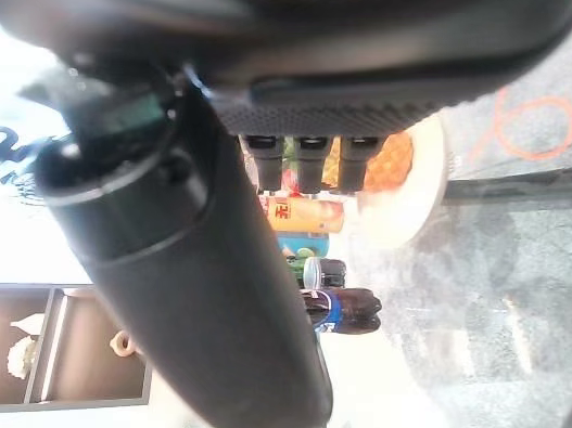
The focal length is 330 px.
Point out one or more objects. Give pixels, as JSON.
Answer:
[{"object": "bottle", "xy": [303, 216]}]

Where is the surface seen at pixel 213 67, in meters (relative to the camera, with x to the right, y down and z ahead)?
(-0.012, -0.023, 0.053)

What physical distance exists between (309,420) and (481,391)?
354 mm

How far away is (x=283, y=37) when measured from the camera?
0.159 ft

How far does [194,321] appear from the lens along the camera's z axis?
0.065 m

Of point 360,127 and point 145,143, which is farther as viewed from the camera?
point 360,127

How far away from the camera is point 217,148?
60 mm

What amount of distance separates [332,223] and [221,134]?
1.993ft

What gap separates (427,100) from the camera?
0.062m

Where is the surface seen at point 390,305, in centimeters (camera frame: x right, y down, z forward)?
(16.2, 14.2, 51.5)

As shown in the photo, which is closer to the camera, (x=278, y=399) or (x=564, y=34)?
(x=564, y=34)

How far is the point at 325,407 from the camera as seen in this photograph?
0.096 meters

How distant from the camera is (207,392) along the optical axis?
7.5cm

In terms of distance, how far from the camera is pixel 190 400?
80 mm

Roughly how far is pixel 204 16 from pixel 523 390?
0.396m

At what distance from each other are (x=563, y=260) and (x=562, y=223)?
0.031 m

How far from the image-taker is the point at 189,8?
0.044 m
